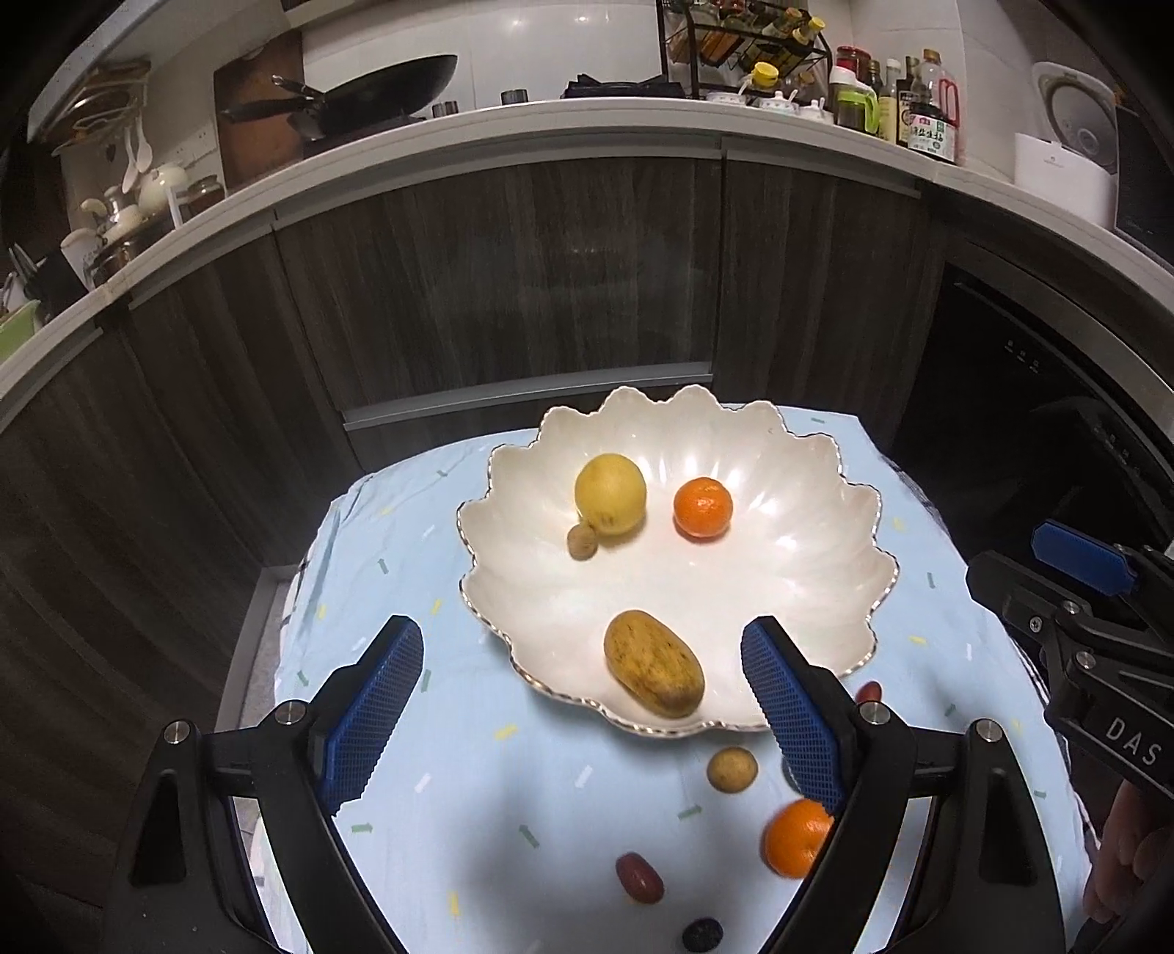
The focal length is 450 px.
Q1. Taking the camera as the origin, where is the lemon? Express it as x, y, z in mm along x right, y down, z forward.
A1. (19, -8, 309)

